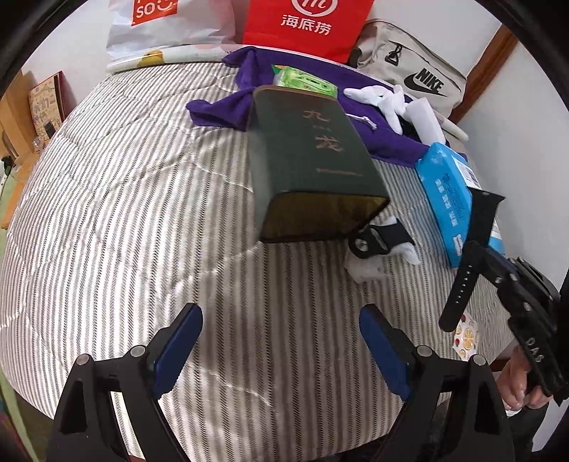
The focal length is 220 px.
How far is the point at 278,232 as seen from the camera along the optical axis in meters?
0.146

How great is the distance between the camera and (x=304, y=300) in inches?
5.94

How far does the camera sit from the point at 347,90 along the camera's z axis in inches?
10.70

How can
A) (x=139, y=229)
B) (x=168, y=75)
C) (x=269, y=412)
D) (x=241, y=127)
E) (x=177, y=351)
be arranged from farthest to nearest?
(x=168, y=75) → (x=241, y=127) → (x=139, y=229) → (x=269, y=412) → (x=177, y=351)

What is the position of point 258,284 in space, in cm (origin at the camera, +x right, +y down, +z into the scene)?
(-1.5, 2.6, 14.6)

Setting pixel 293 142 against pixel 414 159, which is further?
pixel 414 159

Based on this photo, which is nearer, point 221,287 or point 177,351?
point 177,351

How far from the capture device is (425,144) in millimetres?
242

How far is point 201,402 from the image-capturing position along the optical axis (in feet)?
0.350

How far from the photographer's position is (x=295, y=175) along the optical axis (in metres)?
0.109

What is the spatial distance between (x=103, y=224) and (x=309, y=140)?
0.551 ft

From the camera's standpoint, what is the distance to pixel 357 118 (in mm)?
186

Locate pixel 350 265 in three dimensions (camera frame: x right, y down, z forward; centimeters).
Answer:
(5.3, 1.4, 16.0)

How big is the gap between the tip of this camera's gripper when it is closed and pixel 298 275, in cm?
3.3

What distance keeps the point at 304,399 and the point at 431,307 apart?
15.0 cm

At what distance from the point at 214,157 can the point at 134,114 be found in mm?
144

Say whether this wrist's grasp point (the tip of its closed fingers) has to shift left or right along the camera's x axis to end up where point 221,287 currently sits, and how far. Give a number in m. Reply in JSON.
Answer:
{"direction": "left", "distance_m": 0.040}

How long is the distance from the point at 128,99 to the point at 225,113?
0.181 meters

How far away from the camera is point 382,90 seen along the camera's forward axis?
270 millimetres

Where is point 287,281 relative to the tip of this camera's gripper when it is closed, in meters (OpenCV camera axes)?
(0.005, -0.011, 0.021)

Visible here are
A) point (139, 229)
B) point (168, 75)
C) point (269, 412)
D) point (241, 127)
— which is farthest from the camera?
point (168, 75)

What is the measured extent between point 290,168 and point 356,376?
0.149 m

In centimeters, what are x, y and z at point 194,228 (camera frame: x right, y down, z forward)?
(-6.3, -1.4, 15.1)

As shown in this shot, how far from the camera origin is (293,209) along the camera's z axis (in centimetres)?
12.1

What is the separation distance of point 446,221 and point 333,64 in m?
0.319

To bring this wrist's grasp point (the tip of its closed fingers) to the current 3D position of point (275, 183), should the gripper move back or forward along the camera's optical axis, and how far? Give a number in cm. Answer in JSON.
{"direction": "back", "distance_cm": 2.2}

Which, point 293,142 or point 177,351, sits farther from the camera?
point 293,142
